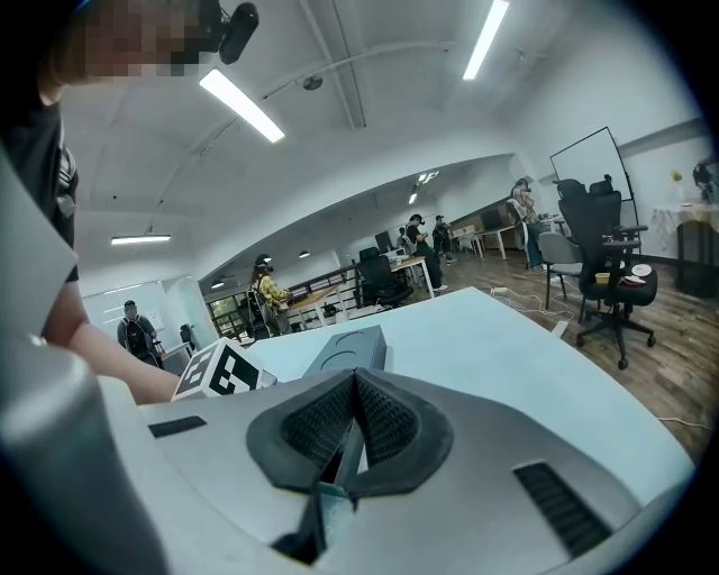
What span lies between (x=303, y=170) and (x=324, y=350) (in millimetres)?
3414

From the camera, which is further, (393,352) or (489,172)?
(489,172)

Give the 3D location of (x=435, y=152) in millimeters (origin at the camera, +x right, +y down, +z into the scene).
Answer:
(1350, -2308, 2372)

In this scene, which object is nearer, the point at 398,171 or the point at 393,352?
the point at 393,352

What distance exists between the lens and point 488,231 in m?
3.572

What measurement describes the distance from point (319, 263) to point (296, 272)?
82.0cm

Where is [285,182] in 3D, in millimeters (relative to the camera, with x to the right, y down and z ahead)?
(-1376, -1960, 2841)

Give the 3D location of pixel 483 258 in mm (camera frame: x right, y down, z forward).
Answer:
(3419, -700, 3989)

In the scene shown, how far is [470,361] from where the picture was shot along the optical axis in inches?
11.09

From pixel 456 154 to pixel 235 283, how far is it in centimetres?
647.9

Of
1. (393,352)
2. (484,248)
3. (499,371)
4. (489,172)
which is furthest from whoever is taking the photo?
(484,248)

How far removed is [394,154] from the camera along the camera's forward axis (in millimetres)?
2510

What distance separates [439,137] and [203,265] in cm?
594.8

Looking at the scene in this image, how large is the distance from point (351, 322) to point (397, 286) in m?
1.675

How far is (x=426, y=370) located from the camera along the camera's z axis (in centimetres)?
31.5

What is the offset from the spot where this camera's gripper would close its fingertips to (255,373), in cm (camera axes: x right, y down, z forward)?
(-10.5, 4.5, 5.2)

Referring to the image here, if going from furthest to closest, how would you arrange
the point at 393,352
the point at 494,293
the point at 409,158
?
the point at 409,158, the point at 494,293, the point at 393,352

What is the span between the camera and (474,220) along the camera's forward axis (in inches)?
171.73

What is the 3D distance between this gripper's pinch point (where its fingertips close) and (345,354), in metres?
0.284

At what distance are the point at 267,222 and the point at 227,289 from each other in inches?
124.17

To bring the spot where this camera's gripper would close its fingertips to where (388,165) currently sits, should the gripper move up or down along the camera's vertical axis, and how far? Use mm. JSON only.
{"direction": "up", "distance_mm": 2113}

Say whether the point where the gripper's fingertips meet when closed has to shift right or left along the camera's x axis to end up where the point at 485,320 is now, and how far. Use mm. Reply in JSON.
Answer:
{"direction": "right", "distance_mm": 343}

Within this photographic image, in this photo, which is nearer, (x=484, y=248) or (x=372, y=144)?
(x=372, y=144)

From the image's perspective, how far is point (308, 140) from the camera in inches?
101.89

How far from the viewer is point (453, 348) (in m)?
0.342

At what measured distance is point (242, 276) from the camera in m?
4.716

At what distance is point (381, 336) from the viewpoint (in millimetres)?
434
